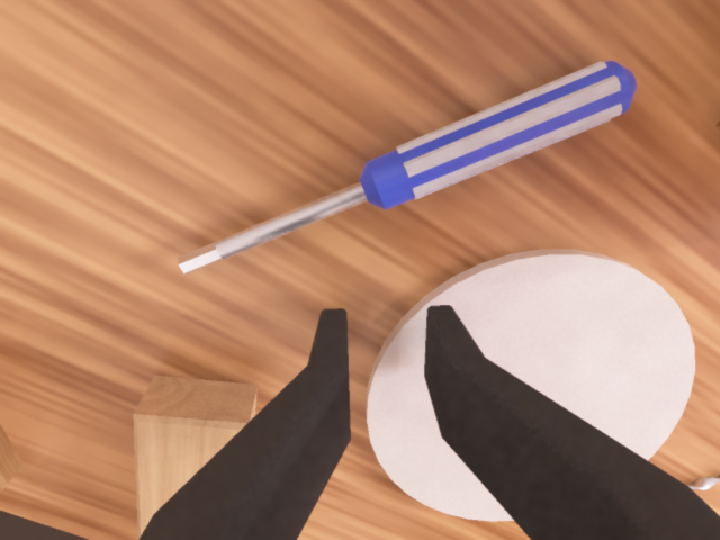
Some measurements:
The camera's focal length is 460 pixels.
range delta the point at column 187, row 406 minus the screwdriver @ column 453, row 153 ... 22 mm
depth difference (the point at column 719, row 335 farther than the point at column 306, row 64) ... 36 mm
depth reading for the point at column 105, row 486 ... 144 mm
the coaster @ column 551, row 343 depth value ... 128 mm
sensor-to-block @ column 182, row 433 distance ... 115 mm
